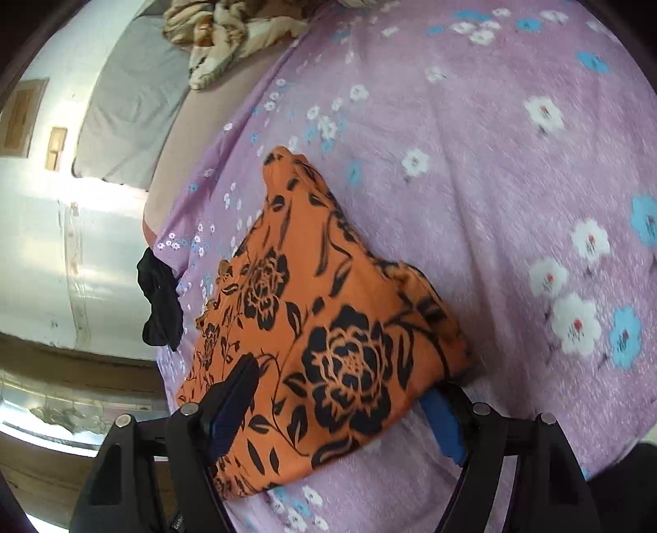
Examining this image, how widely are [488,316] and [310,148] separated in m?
0.235

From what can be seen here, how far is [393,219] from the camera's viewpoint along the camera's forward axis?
0.148 metres

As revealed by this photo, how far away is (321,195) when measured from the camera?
0.173m

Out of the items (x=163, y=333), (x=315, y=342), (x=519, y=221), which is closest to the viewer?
(x=519, y=221)

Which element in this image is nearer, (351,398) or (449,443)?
(449,443)

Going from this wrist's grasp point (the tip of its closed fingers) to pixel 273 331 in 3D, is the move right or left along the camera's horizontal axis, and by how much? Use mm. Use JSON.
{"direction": "left", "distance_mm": 44}

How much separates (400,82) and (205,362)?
0.396 m

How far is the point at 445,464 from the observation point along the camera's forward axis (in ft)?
0.303

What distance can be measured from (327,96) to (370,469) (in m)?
0.358

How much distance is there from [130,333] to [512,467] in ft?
5.222

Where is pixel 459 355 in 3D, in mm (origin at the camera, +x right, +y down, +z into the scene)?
(55, 29, 95)

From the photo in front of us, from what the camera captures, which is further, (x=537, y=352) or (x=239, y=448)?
(x=239, y=448)

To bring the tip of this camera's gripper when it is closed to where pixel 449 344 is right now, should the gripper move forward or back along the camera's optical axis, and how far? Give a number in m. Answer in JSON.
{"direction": "back", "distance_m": 0.032}

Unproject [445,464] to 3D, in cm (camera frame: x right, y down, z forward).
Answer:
(5.6, 8.8, 9.3)

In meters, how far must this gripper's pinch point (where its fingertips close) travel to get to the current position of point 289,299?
0.061

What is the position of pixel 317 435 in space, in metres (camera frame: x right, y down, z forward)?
(-0.008, 0.084, 0.126)

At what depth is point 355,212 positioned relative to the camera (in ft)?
0.568

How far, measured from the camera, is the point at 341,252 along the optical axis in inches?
5.56

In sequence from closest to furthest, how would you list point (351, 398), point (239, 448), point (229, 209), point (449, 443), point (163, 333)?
point (449, 443) < point (351, 398) < point (239, 448) < point (229, 209) < point (163, 333)

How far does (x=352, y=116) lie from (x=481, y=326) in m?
0.206

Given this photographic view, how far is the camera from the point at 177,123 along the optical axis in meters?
0.465

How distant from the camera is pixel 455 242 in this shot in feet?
0.381

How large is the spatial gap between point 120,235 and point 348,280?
42.42 inches

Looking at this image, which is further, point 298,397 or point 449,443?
point 298,397

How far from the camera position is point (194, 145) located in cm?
46.9

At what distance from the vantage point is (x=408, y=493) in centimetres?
9.9

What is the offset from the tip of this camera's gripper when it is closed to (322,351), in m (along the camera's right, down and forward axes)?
(-0.006, -0.001, 0.008)
